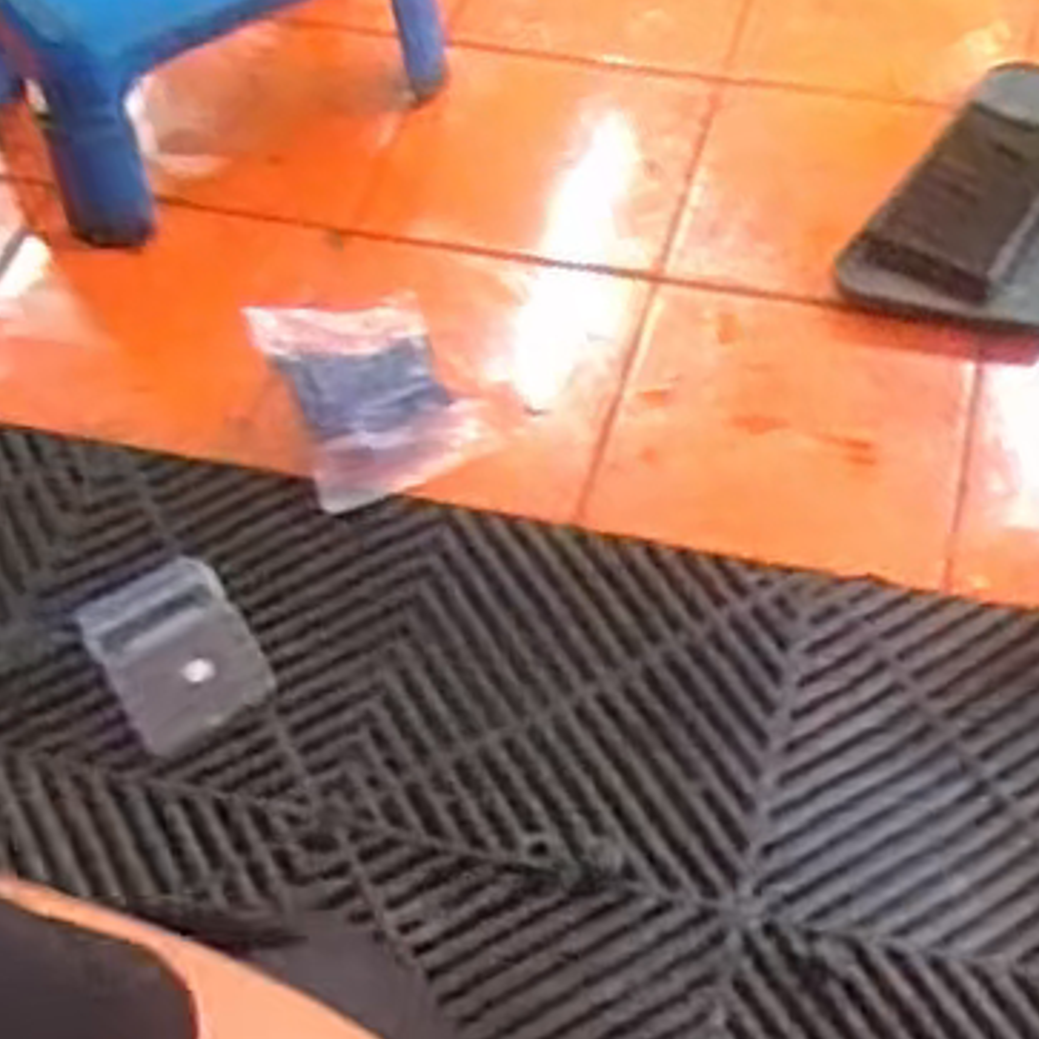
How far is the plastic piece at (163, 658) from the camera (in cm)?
90.8
